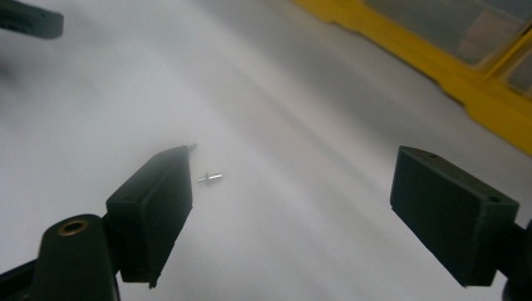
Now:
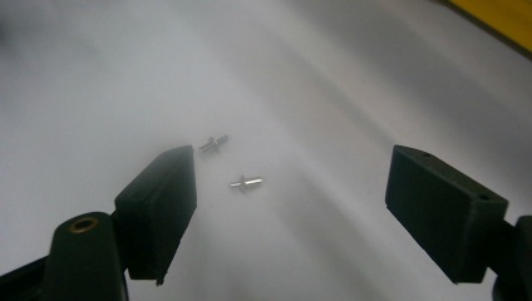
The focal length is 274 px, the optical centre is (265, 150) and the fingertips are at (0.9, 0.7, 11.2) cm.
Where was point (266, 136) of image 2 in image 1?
[226, 141]
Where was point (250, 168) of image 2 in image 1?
[213, 166]
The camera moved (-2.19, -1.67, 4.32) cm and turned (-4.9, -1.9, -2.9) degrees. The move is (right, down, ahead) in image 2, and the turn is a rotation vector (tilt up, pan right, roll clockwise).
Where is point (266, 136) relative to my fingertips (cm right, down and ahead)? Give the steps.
In image 1: (226, 141)
Lens distortion: small
With the camera's turn undone = (226, 141) rotated by (4.9, 1.9, 2.9) degrees = (236, 116)
Disparity in x = 236 - 266 = -30 px
Pixels from centre = 236 - 265 = -29 px
Depth = (focal length * move right - pixels from centre * move ahead) / disparity = (274 * (-2.19) - (-29) * 4.32) / (-30) = (-600.06 - (-125.28)) / (-30) = -474.78 / (-30) = 15.8 cm
Right of the camera = (x - centre x) * depth / focal length = (266 - 265) * 15.8 / 274 = 0.1 cm
Down from the camera = (y - centre y) * depth / focal length = (136 - 150) * 15.8 / 274 = -0.8 cm
From the fingertips = (right, down, depth) - fingertips = (0.1, -0.8, 15.8) - (0.9, 0.7, 11.2) = (-0.8, -1.5, 4.6) cm
Between the fingers? no
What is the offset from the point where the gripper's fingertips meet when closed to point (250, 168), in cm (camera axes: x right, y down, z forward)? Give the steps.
In image 1: (213, 166)
Lens distortion: small
With the camera's turn undone = (213, 166) rotated by (4.9, 1.9, 2.9) degrees = (222, 140)
Disparity in x = 222 - 250 = -28 px
Pixels from centre = 222 - 265 = -43 px
Depth = (focal length * move right - pixels from centre * move ahead) / disparity = (274 * (-2.19) - (-43) * 4.32) / (-28) = (-600.06 - (-185.76)) / (-28) = -414.3 / (-28) = 14.8 cm
Right of the camera = (x - centre x) * depth / focal length = (250 - 265) * 14.8 / 274 = -0.8 cm
Down from the camera = (y - centre y) * depth / focal length = (168 - 150) * 14.8 / 274 = 1.0 cm
From the fingertips = (right, down, depth) - fingertips = (-0.8, 1.0, 14.8) - (0.9, 0.7, 11.2) = (-1.7, 0.3, 3.6) cm
Between the fingers? no
